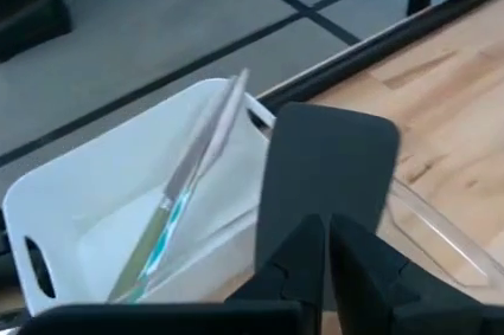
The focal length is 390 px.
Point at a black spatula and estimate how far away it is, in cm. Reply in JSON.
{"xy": [333, 145], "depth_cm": 22.4}
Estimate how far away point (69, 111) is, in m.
1.920
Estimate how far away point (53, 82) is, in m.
2.100
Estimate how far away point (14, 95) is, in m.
2.072
